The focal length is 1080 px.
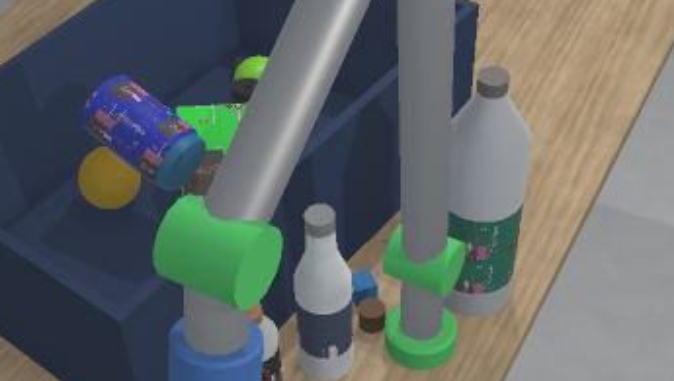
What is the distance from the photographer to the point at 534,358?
78.46 inches

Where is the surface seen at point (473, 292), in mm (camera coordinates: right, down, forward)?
(150, 113, 1226)

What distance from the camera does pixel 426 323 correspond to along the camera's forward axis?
1.17 meters

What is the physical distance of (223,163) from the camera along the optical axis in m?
0.71

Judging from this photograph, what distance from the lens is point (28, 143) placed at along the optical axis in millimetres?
1339

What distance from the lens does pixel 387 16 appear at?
139.9cm

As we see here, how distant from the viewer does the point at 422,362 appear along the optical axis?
118.9 centimetres

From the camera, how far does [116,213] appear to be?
1.39 meters

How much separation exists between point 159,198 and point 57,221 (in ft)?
0.45

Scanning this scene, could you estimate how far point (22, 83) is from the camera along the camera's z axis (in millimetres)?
1288

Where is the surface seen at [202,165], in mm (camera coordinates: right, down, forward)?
(-165, -32, 1325)

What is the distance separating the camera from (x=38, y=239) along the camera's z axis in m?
1.36

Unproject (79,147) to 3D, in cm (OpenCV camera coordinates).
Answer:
(-34.4, -5.9, 142.2)
